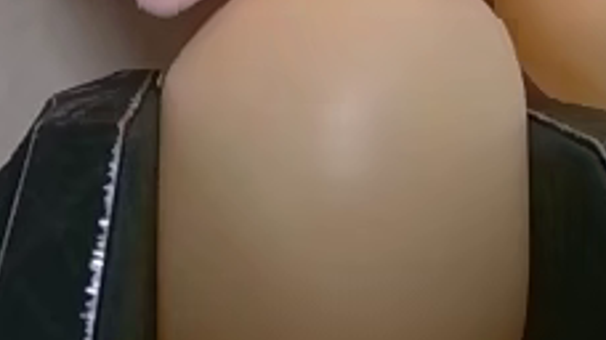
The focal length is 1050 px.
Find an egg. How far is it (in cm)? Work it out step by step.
Pixel: (344, 179)
Endpoints: (160, 213), (524, 213)
Span in pixels = 524 - 160 = 364 px
True span ~ 3.0 cm
Distance = focal length * true span / span in pixels = 1050 * 3.0 / 364 = 8.7 cm
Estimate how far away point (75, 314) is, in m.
0.064
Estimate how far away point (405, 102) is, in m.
0.085
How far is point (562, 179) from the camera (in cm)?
8.5
